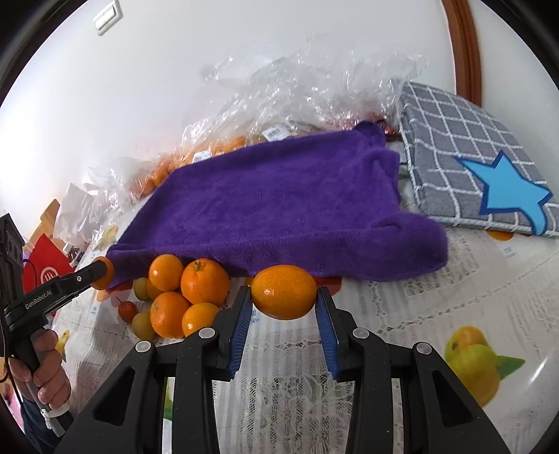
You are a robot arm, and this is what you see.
If a flash went off at the camera, which object would its light reach first, the round orange at 204,283 or the oval orange fruit at 282,290?
A) the round orange B) the oval orange fruit
B)
Does the oval orange fruit at 282,290 fail to be farther from the camera than the round orange at 204,283?
A) no B) yes
B)
